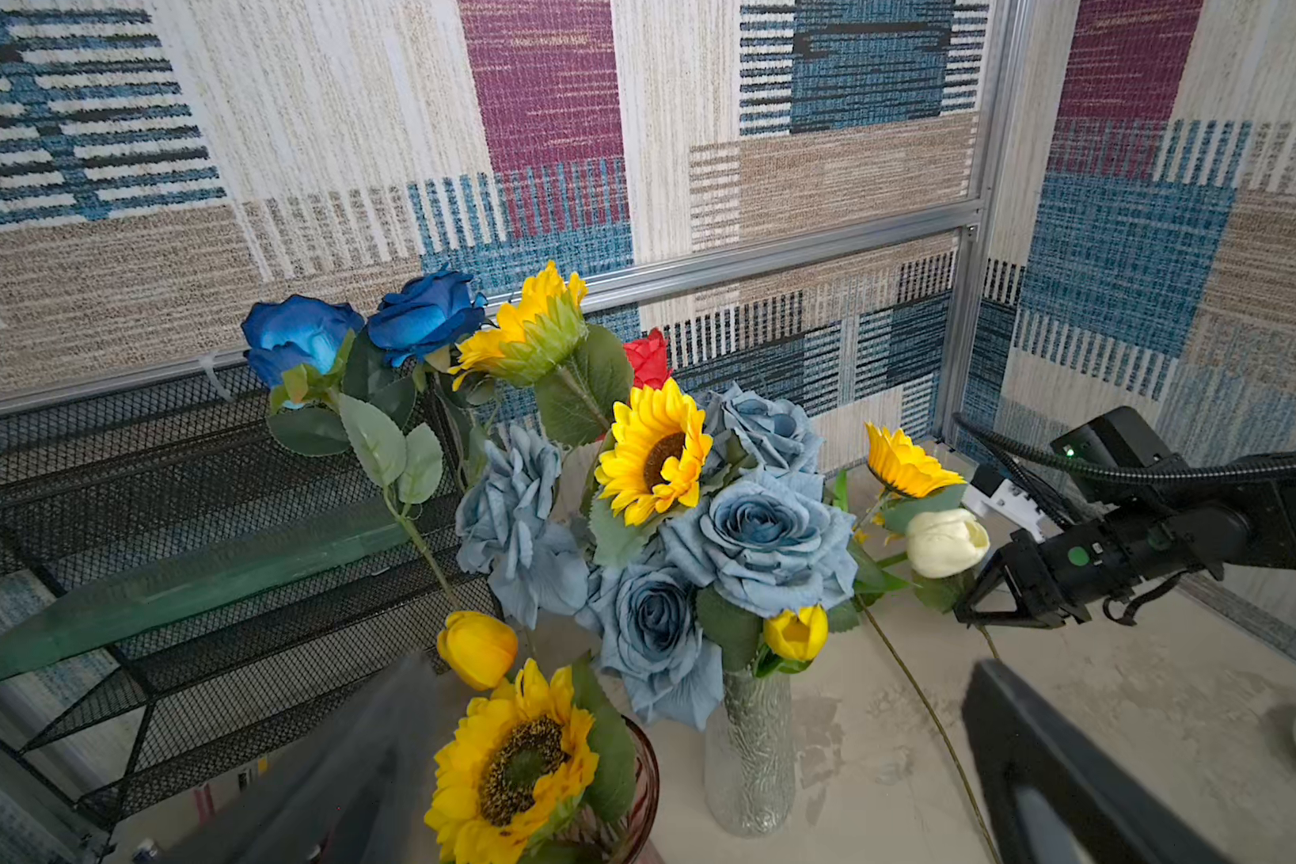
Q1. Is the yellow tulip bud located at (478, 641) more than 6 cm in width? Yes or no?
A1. no

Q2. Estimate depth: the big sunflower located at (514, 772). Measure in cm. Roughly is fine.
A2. 27 cm

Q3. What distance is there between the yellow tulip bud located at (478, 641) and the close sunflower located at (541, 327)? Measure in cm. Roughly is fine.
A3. 17 cm

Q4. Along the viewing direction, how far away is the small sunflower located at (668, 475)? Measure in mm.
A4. 261 mm

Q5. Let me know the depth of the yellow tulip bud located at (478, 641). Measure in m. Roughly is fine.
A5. 0.30 m

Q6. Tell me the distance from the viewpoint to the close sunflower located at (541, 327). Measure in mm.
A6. 284 mm

